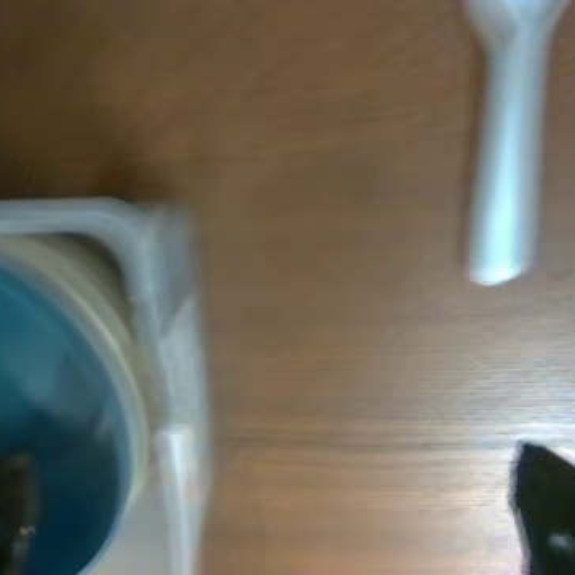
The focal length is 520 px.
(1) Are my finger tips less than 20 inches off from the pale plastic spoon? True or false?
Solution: True
